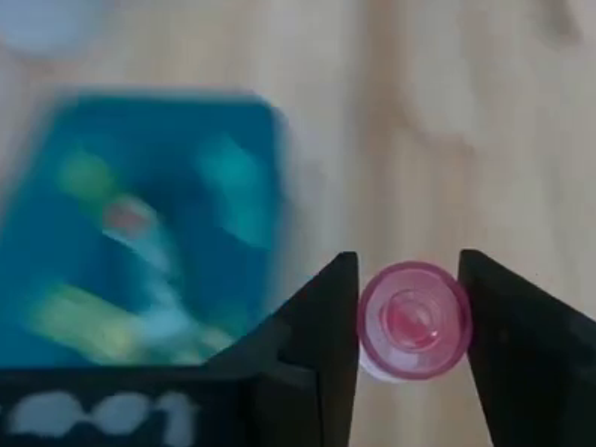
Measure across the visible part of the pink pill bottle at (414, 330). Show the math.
Real size: about 2.2 cm
Endpoints: (414, 262), (414, 380)
Size in the image = 380 - 262 = 118 px
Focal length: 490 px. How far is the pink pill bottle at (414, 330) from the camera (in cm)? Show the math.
Depth = focal length * real size / size in the image = 490 * 2.2 / 118 = 9.1 cm
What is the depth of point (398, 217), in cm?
28.7
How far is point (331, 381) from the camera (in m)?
0.070
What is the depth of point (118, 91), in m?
0.343
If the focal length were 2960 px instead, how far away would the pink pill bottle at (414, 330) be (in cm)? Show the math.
Depth = focal length * real size / size in the image = 2960 * 2.2 / 118 = 55.2 cm
